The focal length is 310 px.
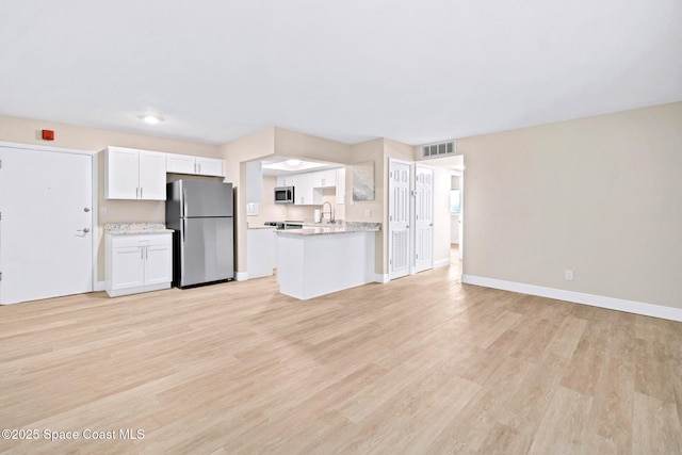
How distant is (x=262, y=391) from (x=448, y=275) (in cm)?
460

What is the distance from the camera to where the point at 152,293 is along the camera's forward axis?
4.64 m

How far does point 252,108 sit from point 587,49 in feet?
10.8

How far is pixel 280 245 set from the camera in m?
4.68

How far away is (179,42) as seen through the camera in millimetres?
2332

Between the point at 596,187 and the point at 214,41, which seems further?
the point at 596,187

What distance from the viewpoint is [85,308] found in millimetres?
3912

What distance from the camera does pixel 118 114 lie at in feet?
13.2

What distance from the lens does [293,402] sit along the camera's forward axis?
6.59 feet

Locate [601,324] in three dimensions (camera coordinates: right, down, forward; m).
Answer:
(2.85, 1.06, 3.41)

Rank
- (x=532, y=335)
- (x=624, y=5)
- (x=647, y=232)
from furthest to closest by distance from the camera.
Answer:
(x=647, y=232) > (x=532, y=335) > (x=624, y=5)

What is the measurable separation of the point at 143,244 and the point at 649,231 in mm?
6706

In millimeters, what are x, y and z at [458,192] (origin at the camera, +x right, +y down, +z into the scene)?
(4007, -1197, 10625)

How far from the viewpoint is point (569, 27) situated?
2.14 metres

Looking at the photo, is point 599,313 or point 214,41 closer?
point 214,41

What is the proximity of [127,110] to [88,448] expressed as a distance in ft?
12.0

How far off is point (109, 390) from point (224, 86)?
2.77 meters

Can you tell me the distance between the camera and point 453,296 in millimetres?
4465

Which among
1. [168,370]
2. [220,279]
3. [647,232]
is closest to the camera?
[168,370]

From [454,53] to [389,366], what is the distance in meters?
2.54

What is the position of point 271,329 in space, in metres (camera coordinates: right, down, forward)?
(-0.72, 1.06, 3.22)

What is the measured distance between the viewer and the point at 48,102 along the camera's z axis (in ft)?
11.8

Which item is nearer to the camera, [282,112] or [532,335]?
[532,335]
